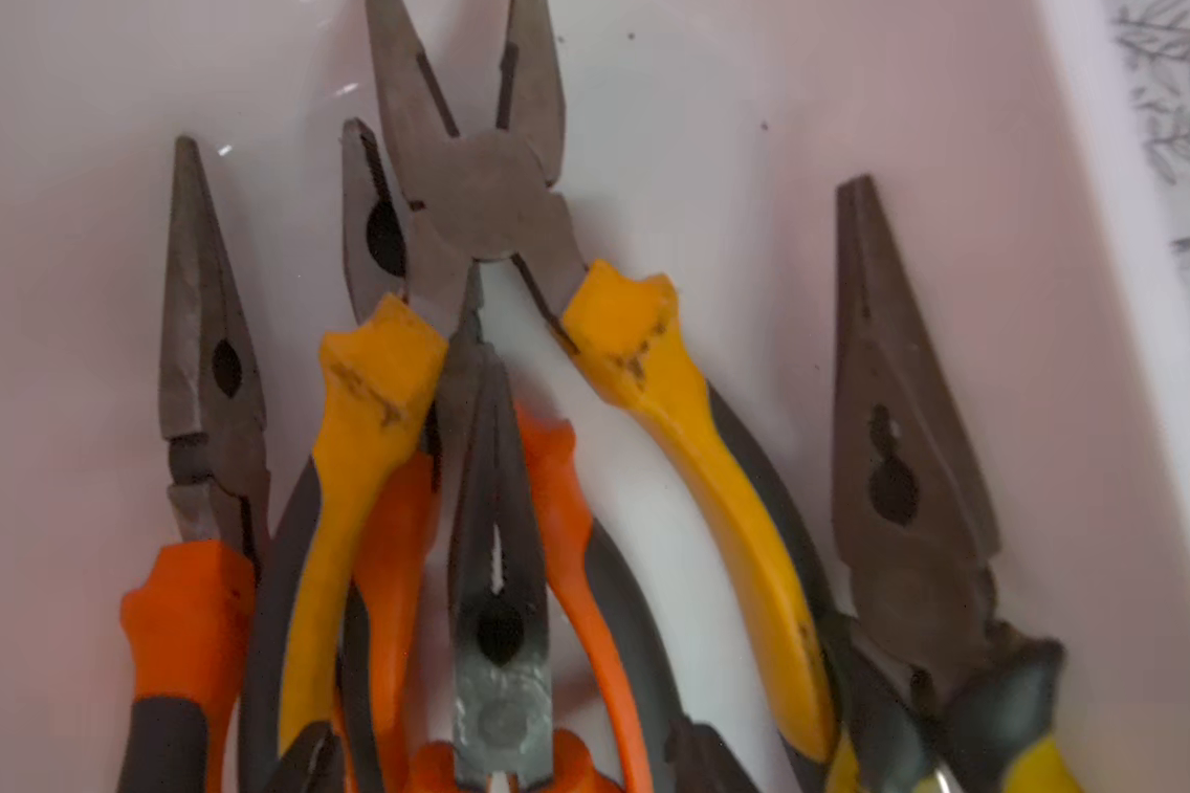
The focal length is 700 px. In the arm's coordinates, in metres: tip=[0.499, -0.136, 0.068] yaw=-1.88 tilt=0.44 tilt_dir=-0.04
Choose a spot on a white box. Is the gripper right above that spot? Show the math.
White box: at (1070, 133)
Spot straight below the gripper: (539, 689)
Gap right in the picture ≈ 0.058 m
Gap up in the picture ≈ 0.072 m
Picture right, in the arm's axes = (cos(yaw), sin(yaw)) = (cos(-1.88), sin(-1.88)) = (-0.304, -0.953)
Picture up, in the arm's axes = (-sin(yaw), cos(yaw)) = (0.953, -0.304)
Move = gap right · picture right + gap up · picture up = 0.058 · (-0.304, -0.953) + 0.072 · (0.953, -0.304) = (0.051, -0.077) m
Target = tip + move = (0.499, -0.136) + (0.051, -0.077) = (0.550, -0.213) m
Distance to move = √(0.051² + (-0.077)²) = 0.092 m
Lined up (within 0.02 m)? 0.092 ≥ 0.02, so no
